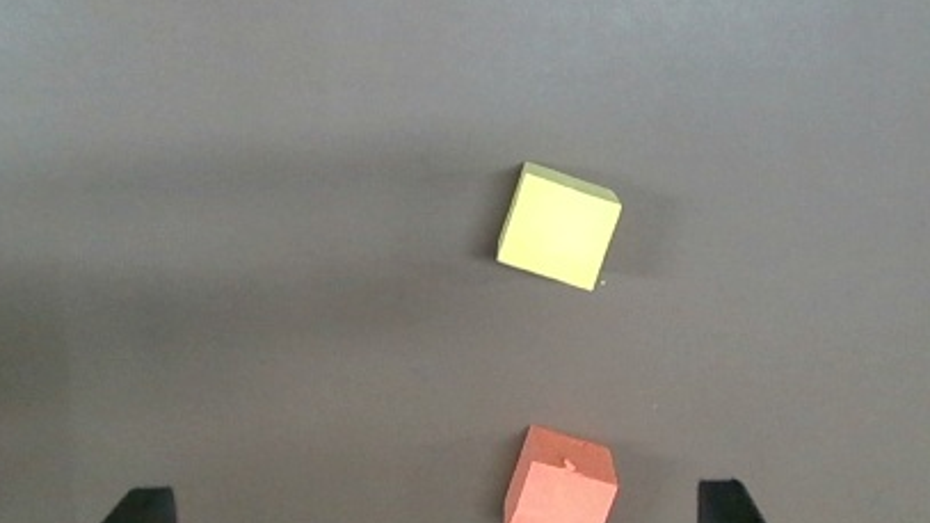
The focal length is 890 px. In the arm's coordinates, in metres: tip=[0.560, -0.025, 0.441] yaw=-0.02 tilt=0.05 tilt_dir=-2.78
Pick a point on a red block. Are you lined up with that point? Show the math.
Red block: pixel (563, 489)
Where the gripper would land: (506, 173)
Offset right in the image ≈ 0.037 m
Offset up in the image ≈ -0.200 m
Image right, in the arm's axes = (cos(yaw), sin(yaw)) = (cos(-0.02), sin(-0.02)) = (1.000, -0.020)
Image up, in the arm's axes = (-sin(yaw), cos(yaw)) = (0.020, 1.000)
Move = offset right · image right + offset up · image up = 0.037 · (1.000, -0.020) + (-0.200) · (0.020, 1.000) = (0.033, -0.201) m
Target = tip + move = (0.560, -0.025) + (0.033, -0.201) = (0.593, -0.226) m
Distance to move = √(0.033² + (-0.201)²) = 0.204 m
Lined up (within 0.02 m)? 0.204 ≥ 0.02, so no
